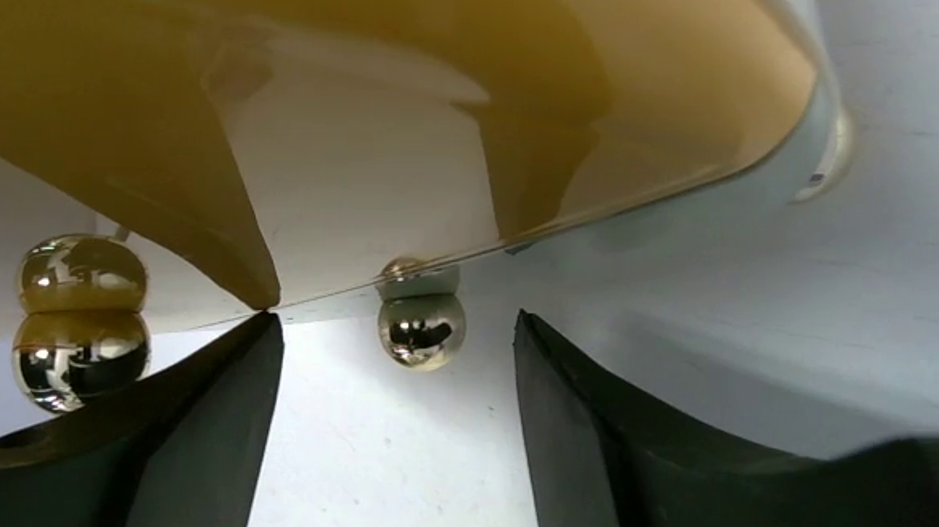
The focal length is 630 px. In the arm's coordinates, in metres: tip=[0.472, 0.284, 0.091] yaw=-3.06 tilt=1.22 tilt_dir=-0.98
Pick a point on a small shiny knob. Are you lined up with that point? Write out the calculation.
Small shiny knob: pixel (73, 272)
Going straight down, the gripper lands at: (398, 328)
Gap right in the image ~ 0.005 m, after correcting for the viewing angle (in raw pixels, the point is left of the landing spot)
Gap up in the image ~ 0.011 m
Image right, in the arm's axes = (cos(yaw), sin(yaw)) = (cos(-3.06), sin(-3.06)) = (-0.997, -0.082)
Image up, in the arm's axes = (-sin(yaw), cos(yaw)) = (0.082, -0.997)
Move = gap right * image right + gap up * image up = 0.005 * (-0.997, -0.082) + 0.011 * (0.082, -0.997) = (-0.004, -0.011) m
New position = tip + move = (0.472, 0.284) + (-0.004, -0.011) = (0.468, 0.273) m
Length of the move = sqrt((-0.004)**2 + (-0.011)**2) = 0.012 m
Lined up (within 0.02 m)? 0.012 < 0.02, so yes
